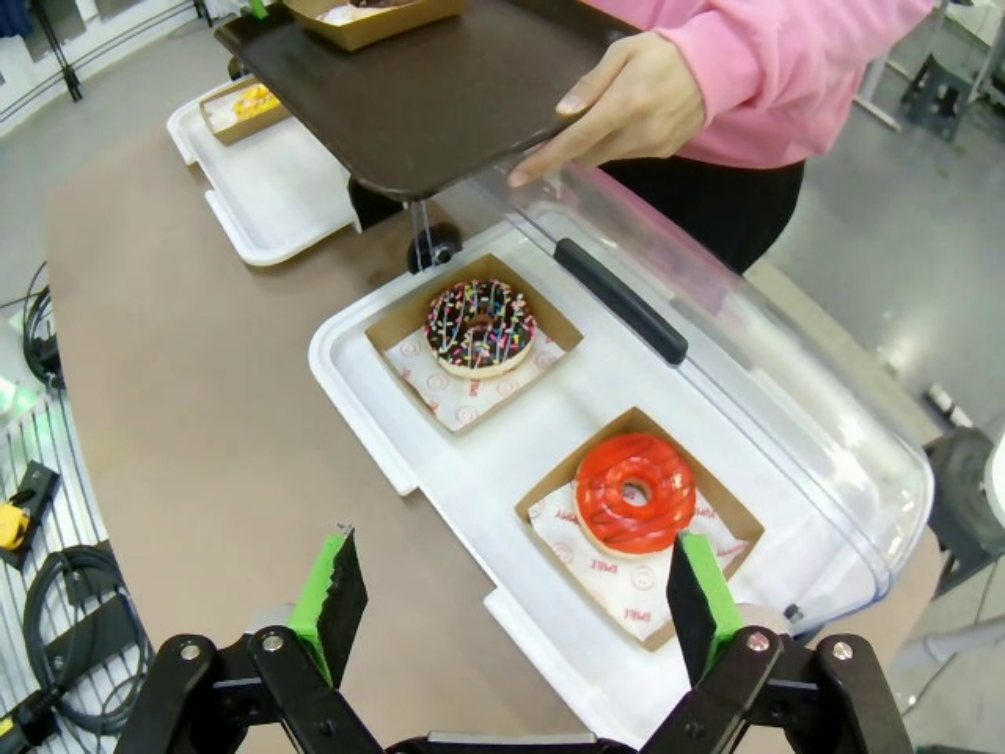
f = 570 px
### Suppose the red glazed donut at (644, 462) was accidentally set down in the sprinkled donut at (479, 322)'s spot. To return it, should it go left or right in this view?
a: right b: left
a

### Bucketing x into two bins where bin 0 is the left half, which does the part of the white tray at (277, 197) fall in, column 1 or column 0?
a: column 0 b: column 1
a

